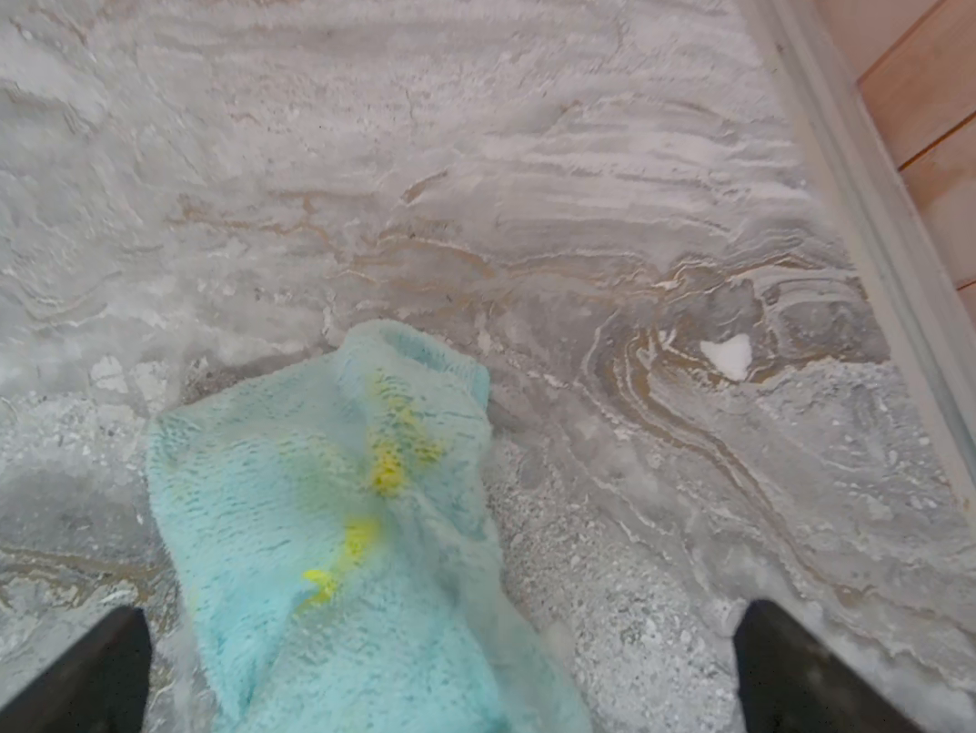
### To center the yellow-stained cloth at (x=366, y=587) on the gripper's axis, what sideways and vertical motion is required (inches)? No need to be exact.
left by 1 inch and down by 2 inches

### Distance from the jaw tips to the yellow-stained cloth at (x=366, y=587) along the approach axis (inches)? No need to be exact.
around 2 inches

